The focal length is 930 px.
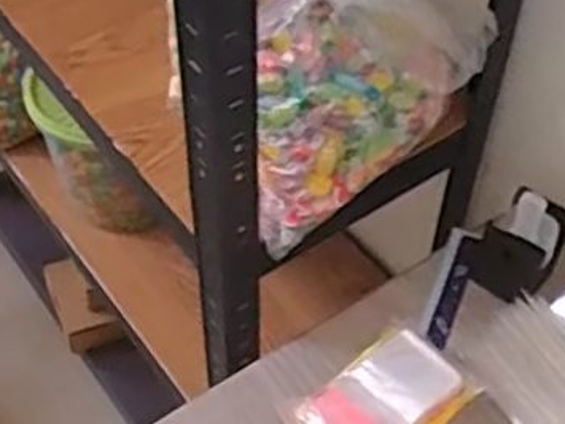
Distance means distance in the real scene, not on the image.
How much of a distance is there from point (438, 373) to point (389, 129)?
0.19m

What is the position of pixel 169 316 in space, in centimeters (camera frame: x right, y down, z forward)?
(-14.8, 13.6, 120.4)

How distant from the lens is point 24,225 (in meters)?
1.70

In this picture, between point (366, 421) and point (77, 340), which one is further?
point (77, 340)

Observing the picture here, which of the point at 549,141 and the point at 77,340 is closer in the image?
the point at 549,141

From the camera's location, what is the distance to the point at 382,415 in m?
0.70

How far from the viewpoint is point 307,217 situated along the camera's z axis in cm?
73.9

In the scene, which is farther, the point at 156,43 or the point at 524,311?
the point at 156,43

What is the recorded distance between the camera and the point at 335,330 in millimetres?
812

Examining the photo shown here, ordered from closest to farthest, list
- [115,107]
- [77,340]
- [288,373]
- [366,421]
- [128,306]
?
[366,421] < [288,373] < [115,107] < [128,306] < [77,340]

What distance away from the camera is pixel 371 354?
0.74m

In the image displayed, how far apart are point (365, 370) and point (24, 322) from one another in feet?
3.50

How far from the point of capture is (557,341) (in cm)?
71.2

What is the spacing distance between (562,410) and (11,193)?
1.25m

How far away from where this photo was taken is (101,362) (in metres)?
1.49

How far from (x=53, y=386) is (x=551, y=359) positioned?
1.13 metres

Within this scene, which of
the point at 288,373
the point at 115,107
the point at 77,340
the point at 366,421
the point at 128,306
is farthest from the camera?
the point at 77,340

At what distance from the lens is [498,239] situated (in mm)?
822

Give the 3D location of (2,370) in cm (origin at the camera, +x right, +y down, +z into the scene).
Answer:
(-50.3, 28.4, 163.9)

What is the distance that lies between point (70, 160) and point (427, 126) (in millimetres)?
516

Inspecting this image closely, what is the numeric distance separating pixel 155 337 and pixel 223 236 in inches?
20.48

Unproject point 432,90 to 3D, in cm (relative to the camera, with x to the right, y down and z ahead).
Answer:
(11.7, -9.5, 73.3)

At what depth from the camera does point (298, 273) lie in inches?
46.14
